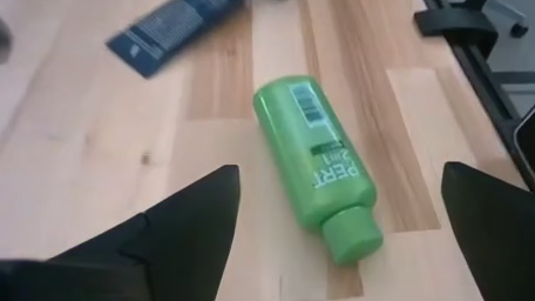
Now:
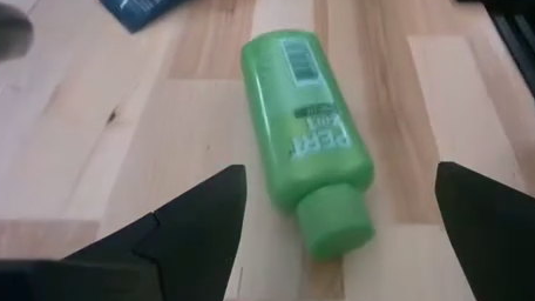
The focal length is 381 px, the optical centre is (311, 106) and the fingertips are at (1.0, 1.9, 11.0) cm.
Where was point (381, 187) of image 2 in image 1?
[381, 203]
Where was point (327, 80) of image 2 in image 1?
[330, 117]
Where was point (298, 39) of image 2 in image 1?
[302, 84]
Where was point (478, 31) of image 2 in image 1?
[442, 62]
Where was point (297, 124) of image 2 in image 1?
[314, 160]
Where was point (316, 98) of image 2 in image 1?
[326, 136]
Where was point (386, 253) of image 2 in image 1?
[390, 257]
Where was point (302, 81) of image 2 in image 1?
[312, 123]
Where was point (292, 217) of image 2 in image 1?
[319, 237]
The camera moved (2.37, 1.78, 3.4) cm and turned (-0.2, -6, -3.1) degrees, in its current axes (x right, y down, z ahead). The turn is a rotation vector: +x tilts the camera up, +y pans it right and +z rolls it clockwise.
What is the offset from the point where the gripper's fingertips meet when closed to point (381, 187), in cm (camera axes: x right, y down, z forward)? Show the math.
Same point in image 1: (381, 203)
Lens distortion: small
Corrected for the turn = (381, 203) rotated by (0.2, 6, 3.1) degrees = (418, 209)
Parallax in x = 418 - 381 = 37 px
Pixels from centre = 418 - 311 = 107 px
Depth = (focal length * move right - pixels from centre * move ahead) / parallax = (381 * 2.37 - 107 * 3.4) / 37 = (902.97 - 363.8) / 37 = 539.17 / 37 = 14.6 cm
Right of the camera = (x - centre x) * depth / focal length = (381 - 311) * 14.6 / 381 = 2.7 cm
Down from the camera = (y - centre y) * depth / focal length = (187 - 106) * 14.6 / 381 = 3.1 cm
Offset = (right, down, depth) - fingertips = (2.7, 3.1, 14.6) - (1.0, 1.9, 11.0) = (1.7, 1.2, 3.6) cm
Would the fingertips close on that exact spot? no
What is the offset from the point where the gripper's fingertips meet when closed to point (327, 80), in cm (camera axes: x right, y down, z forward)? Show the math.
Same point in image 1: (330, 117)
Lens distortion: small
Corrected for the turn = (330, 117) rotated by (0.2, 6, 3.1) degrees = (370, 118)
Parallax in x = 370 - 327 = 43 px
Pixels from centre = 370 - 311 = 59 px
Depth = (focal length * move right - pixels from centre * move ahead) / parallax = (381 * 2.37 - 59 * 3.4) / 43 = (902.97 - 200.6) / 43 = 702.37 / 43 = 16.3 cm
Right of the camera = (x - centre x) * depth / focal length = (327 - 311) * 16.3 / 381 = 0.7 cm
Down from the camera = (y - centre y) * depth / focal length = (80 - 106) * 16.3 / 381 = -1.1 cm
Offset = (right, down, depth) - fingertips = (0.7, -1.1, 16.3) - (1.0, 1.9, 11.0) = (-0.3, -3.0, 5.3) cm
Would the fingertips close on that exact spot? no
